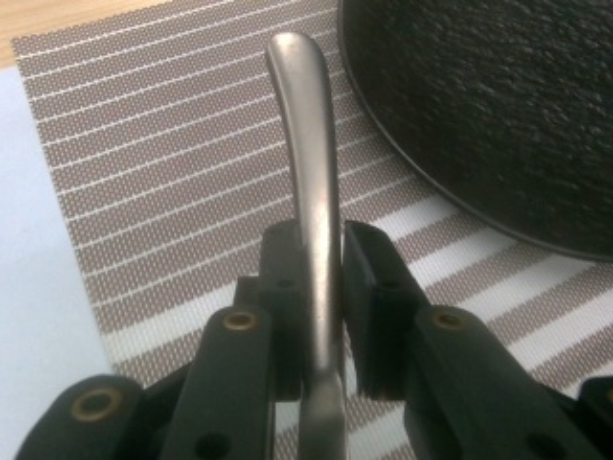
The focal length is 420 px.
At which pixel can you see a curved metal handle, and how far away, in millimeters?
[309, 144], 99 millimeters

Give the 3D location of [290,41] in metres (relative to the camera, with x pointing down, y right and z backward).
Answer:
(-0.049, -0.004, -0.108)

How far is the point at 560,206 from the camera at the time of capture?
0.172m

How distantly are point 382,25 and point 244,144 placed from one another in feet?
0.280

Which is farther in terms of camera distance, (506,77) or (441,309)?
(506,77)

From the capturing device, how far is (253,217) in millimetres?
172

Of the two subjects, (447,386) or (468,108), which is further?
(468,108)

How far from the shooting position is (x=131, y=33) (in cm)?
19.7

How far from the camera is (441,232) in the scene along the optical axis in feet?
0.591

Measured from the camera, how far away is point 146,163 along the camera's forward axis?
0.175 meters

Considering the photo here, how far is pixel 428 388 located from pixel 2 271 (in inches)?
6.27

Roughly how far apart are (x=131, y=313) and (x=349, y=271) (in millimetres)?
100

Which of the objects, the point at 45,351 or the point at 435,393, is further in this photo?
the point at 45,351

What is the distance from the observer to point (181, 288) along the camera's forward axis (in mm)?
157

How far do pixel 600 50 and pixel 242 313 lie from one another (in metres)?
0.233

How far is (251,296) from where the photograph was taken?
0.278ft

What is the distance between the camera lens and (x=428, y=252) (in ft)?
0.576

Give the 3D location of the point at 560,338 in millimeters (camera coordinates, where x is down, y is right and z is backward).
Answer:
(43, 100, -170)
